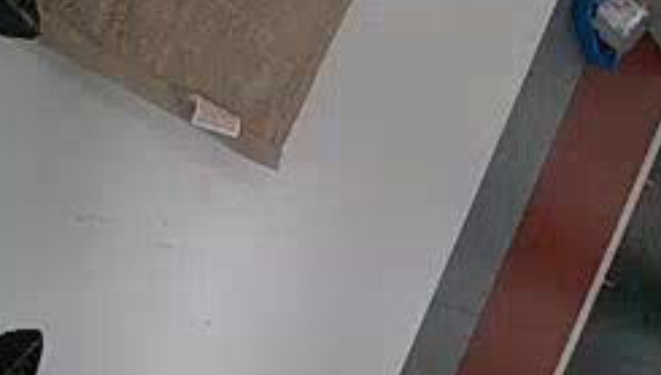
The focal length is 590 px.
Tell me the distance from the viewpoint to pixel (411, 311).
A: 322 mm
B: 208 mm
C: 770 mm
D: 498 mm
Answer:
D
How far from pixel (411, 311) is pixel (616, 171)?
A: 2480 mm
B: 3661 mm
C: 1680 mm
D: 5403 mm
Answer:
A
what is distance of pixel (616, 171) to the camera
A: 2677 mm
B: 5541 mm
C: 23746 mm
D: 11471 mm
Answer:
A
